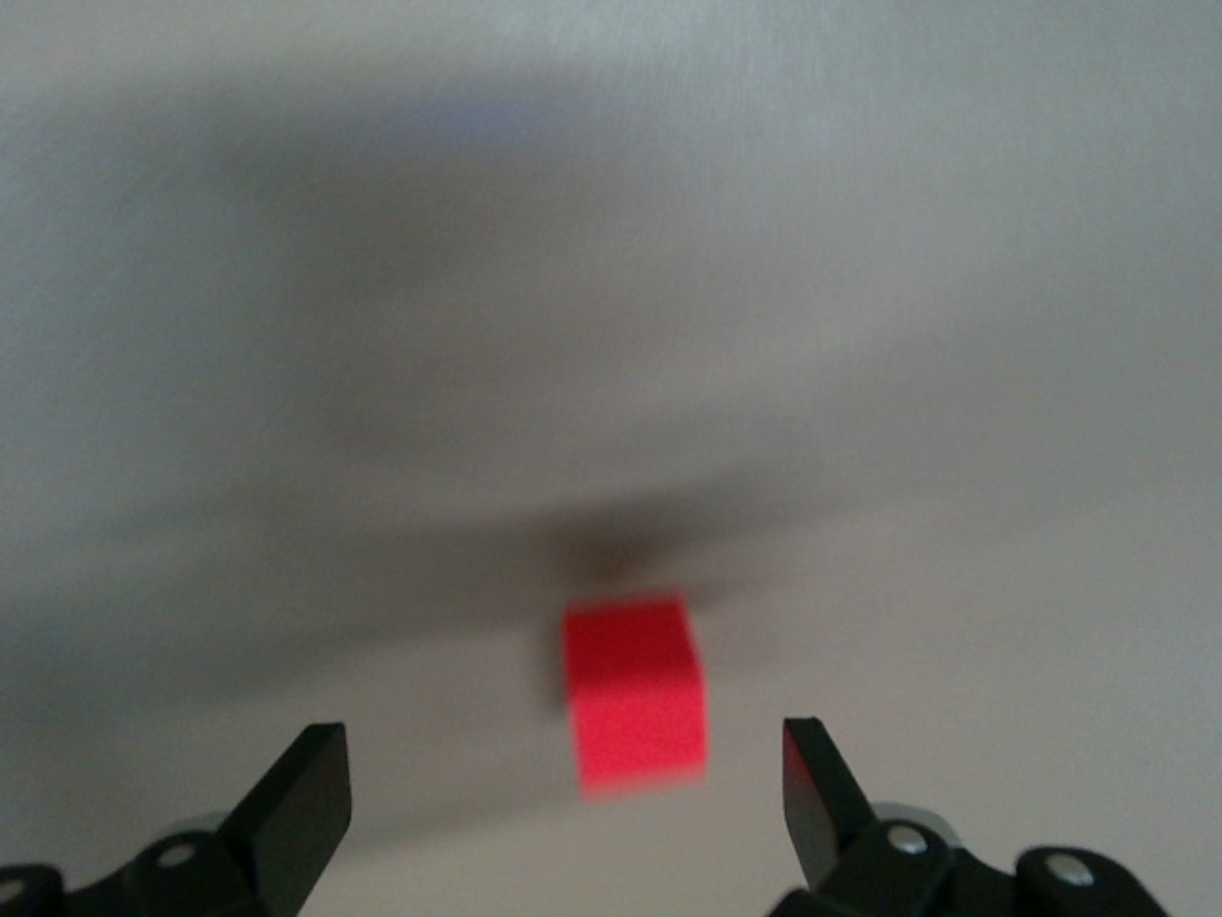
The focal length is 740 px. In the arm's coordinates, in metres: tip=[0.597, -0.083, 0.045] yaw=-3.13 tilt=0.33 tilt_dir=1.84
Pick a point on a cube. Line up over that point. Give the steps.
Cube: at (632, 694)
Going straight down, the gripper lands at: (566, 711)
Gap right in the picture ≈ 0.016 m
Gap up in the picture ≈ 0.005 m
Picture right, in the arm's axes = (cos(yaw), sin(yaw)) = (cos(-3.13), sin(-3.13)) = (-1.000, -0.012)
Picture up, in the arm's axes = (-sin(yaw), cos(yaw)) = (0.012, -1.000)
Move = gap right × picture right + gap up × picture up = 0.016 × (-1.000, -0.012) + 0.005 × (0.012, -1.000) = (-0.016, -0.005) m
Target = tip + move = (0.597, -0.083) + (-0.016, -0.005) = (0.581, -0.088) m
Distance to move = √((-0.016)² + (-0.005)²) = 0.017 m
Lined up before the move (within 0.02 m)? 0.017 < 0.02, so yes
